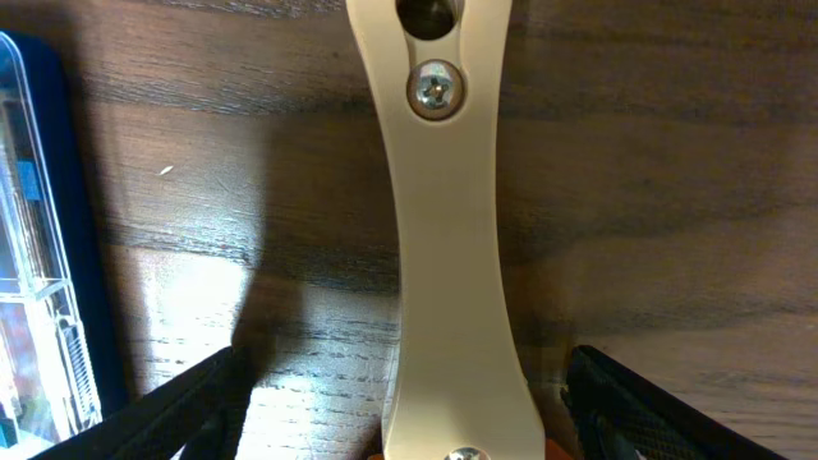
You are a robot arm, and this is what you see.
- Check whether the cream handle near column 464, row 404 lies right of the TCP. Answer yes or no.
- yes
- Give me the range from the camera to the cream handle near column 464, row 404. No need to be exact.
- 3 inches
